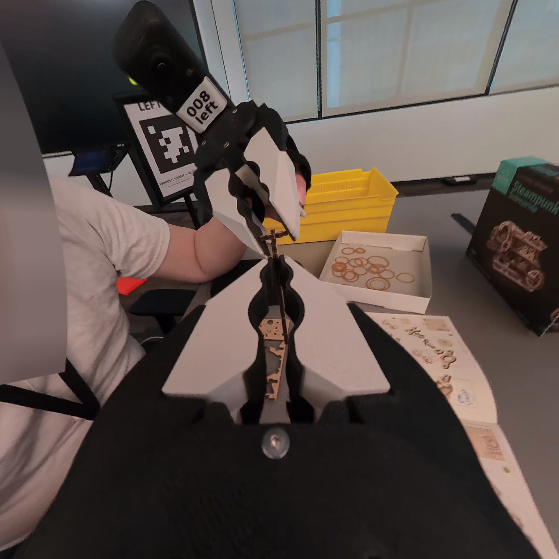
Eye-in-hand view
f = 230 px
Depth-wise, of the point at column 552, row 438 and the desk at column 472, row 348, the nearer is the point at column 552, row 438.
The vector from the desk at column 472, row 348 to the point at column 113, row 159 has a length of 1.88 m.
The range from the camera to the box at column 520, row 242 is 0.32 m.
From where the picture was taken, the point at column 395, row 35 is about 2.06 m away.
